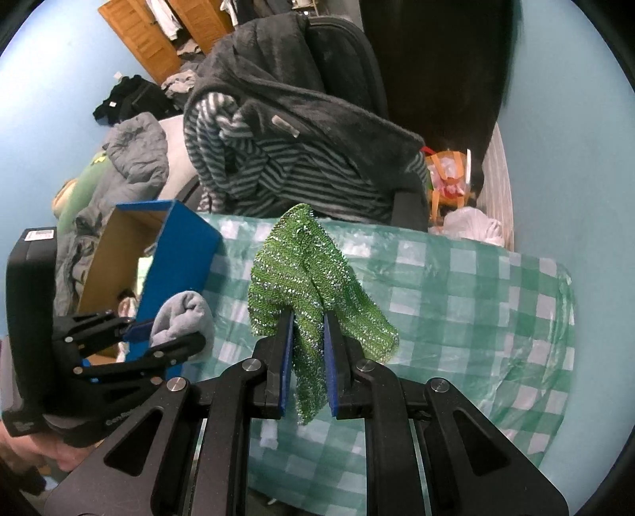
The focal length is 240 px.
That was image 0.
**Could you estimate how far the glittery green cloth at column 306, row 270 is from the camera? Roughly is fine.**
It's 0.12 metres away.

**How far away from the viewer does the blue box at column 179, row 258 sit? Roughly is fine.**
The camera is 0.30 metres from the blue box at column 179, row 258.

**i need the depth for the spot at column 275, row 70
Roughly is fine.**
The depth is 0.37 metres.

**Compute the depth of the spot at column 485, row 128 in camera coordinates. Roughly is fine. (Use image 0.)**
Looks like 0.68 metres.

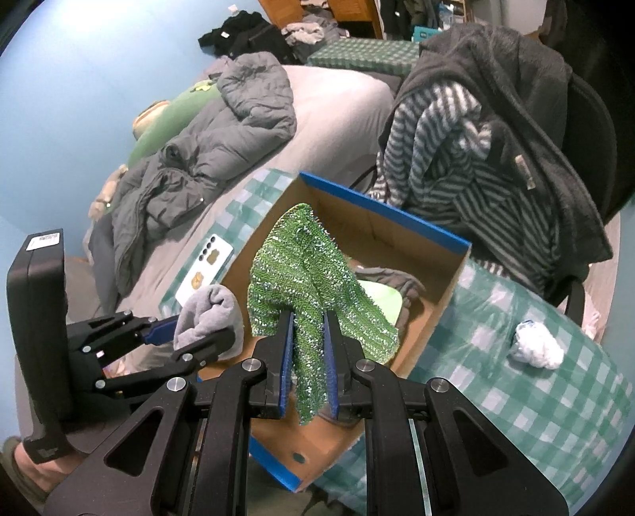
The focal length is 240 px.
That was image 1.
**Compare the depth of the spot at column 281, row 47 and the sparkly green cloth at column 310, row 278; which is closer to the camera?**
The sparkly green cloth at column 310, row 278 is in front.

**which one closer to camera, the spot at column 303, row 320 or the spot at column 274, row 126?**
The nearer one is the spot at column 303, row 320.

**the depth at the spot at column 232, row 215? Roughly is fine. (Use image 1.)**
Its depth is about 0.47 metres.

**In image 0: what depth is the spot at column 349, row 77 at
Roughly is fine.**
The depth is 0.33 metres.

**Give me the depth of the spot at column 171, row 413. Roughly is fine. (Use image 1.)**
The spot at column 171, row 413 sits about 0.05 metres away.

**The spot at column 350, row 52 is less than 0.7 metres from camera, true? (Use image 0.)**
yes

